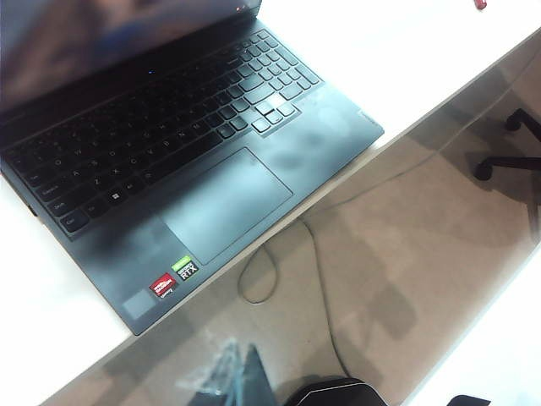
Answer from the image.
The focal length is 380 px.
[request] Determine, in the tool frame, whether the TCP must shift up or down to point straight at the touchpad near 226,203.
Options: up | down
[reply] down
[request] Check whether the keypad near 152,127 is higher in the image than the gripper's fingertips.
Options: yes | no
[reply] yes
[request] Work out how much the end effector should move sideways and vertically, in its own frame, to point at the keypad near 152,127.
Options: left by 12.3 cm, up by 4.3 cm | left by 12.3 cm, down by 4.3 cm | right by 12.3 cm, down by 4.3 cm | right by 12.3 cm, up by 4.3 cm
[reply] left by 12.3 cm, down by 4.3 cm
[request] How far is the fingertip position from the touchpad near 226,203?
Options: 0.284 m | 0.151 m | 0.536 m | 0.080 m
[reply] 0.284 m
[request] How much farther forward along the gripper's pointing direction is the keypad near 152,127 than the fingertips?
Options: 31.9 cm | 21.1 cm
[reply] 31.9 cm
